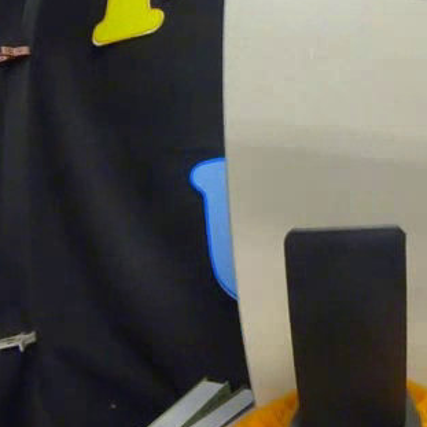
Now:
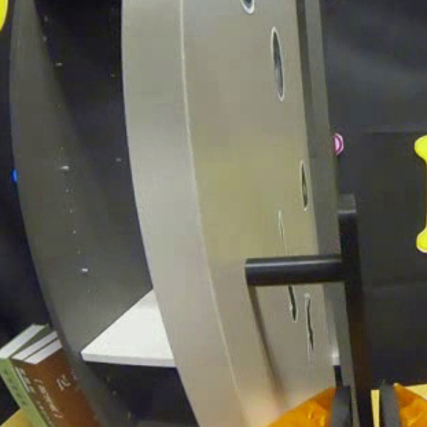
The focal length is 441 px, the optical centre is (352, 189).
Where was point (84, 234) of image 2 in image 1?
hidden
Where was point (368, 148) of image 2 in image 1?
out of view
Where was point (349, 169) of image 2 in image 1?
out of view
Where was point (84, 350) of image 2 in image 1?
out of view
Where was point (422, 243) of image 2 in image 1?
out of view
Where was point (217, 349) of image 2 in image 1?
moved
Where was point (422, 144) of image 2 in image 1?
out of view
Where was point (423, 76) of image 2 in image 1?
out of view
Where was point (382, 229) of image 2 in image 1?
out of view
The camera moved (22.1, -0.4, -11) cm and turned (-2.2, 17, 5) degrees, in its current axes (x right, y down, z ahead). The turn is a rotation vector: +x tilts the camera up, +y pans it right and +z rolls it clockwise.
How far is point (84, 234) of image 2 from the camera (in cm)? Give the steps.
Same point in image 1: hidden, so can't triangulate
Depth by eye ≈ 45.8 cm
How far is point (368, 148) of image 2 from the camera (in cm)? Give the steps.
Same point in image 1: out of view, so can't triangulate
Depth by eye ≈ 94.8 cm
